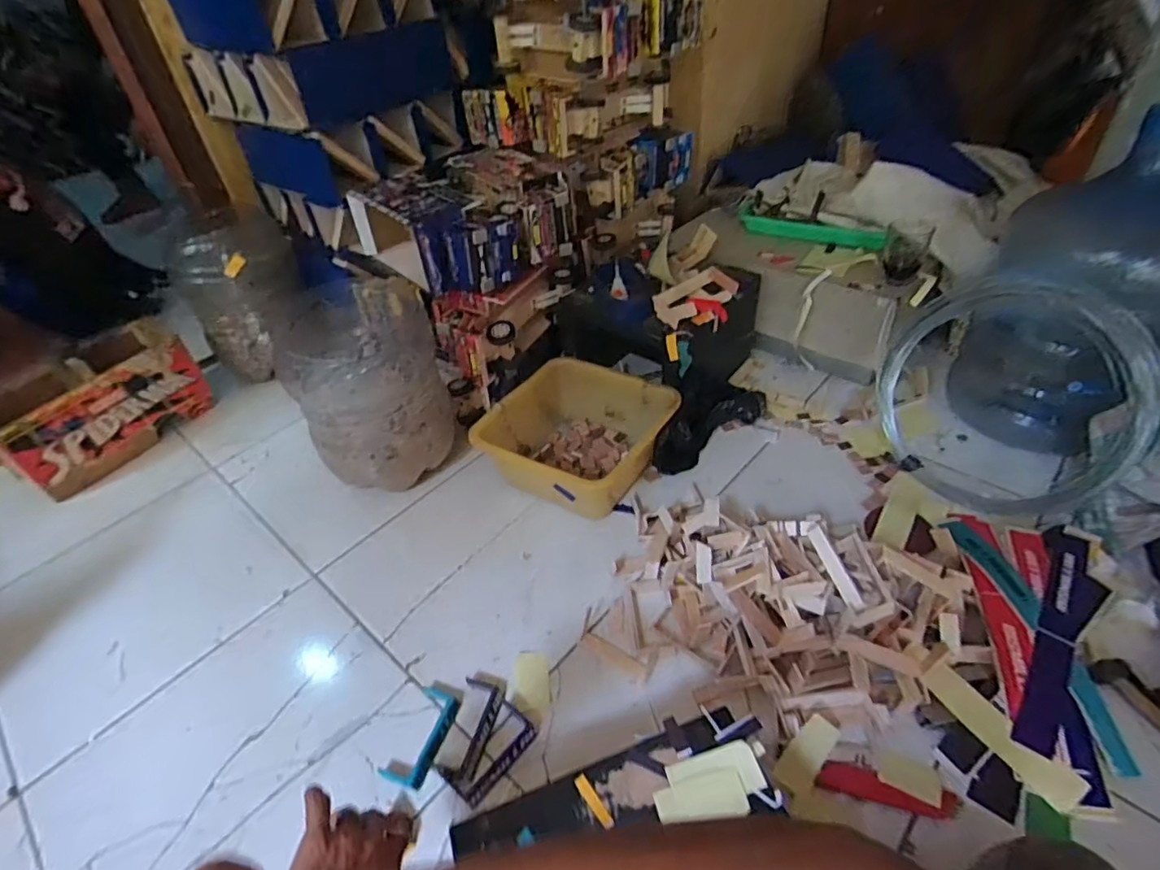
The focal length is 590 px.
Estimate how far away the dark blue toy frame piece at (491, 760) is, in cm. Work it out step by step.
Edge pixels: (523, 713), (457, 794)
Real size ≈ 12.4 cm
Apparent size = √((523 − 457)² + (794 − 713)²) = 104 px
Depth = focal length × real size / apparent size = 590 × 12.4 / 104 = 70.3 cm
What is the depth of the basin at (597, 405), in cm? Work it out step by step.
Edge pixels: (495, 403), (641, 476)
Real size ≈ 28.1 cm
Apparent size = √((641 − 495)² + (476 − 403)²) = 163 px
Depth = focal length × real size / apparent size = 590 × 28.1 / 163 = 101.7 cm
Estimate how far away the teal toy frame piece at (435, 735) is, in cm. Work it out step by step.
Edge pixels: (448, 687), (396, 784)
Real size ≈ 13.3 cm
Apparent size = √((448 − 396)² + (784 − 687)²) = 110 px
Depth = focal length × real size / apparent size = 590 × 13.3 / 110 = 71.3 cm
